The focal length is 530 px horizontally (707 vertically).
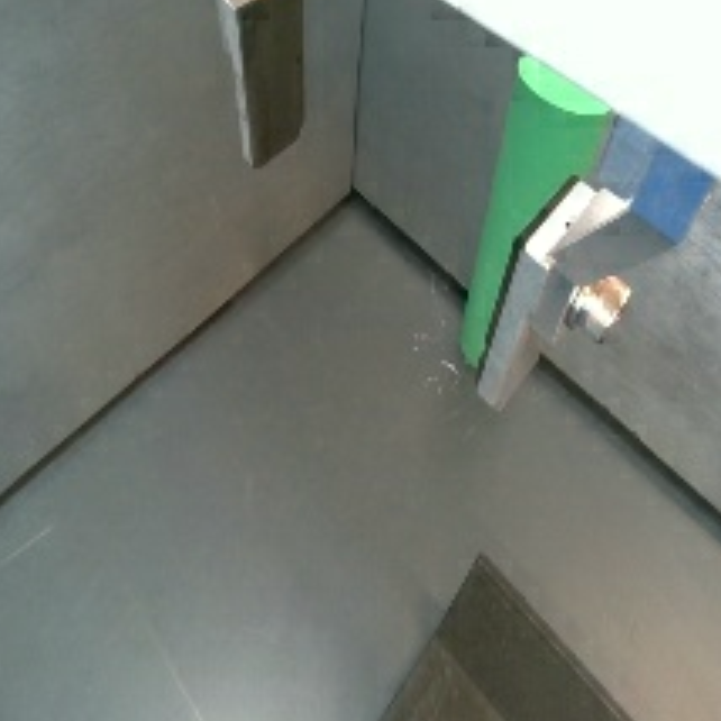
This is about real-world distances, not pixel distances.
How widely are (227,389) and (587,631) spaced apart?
0.755 ft

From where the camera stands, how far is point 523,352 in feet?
0.418

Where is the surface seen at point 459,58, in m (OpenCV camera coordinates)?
(0.070, -0.159, 0.368)

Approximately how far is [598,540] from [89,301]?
1.028 feet

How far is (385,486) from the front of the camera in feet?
1.017

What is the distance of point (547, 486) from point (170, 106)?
0.958 ft

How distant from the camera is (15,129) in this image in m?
0.285

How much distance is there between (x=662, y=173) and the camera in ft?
0.292

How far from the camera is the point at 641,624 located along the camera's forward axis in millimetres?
280

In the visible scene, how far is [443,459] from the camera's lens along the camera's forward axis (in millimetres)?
318

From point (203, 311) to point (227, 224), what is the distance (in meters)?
0.048

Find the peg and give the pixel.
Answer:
[530, 207]

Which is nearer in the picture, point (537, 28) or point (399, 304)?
point (537, 28)

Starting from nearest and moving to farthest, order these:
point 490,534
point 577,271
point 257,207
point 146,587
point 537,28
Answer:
1. point 537,28
2. point 577,271
3. point 146,587
4. point 490,534
5. point 257,207

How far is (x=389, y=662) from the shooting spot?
267mm

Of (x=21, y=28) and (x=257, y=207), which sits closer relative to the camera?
(x=21, y=28)

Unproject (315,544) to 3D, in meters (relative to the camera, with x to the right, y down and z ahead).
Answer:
(-0.025, 0.076, 0.293)

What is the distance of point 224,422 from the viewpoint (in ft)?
1.066
